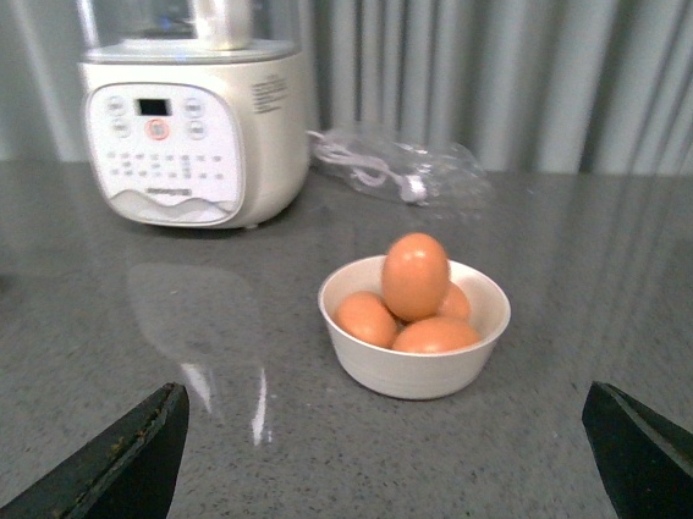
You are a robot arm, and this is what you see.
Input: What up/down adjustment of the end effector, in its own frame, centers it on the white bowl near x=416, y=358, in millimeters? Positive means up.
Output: -96
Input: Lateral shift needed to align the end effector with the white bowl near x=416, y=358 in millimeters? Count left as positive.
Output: -34
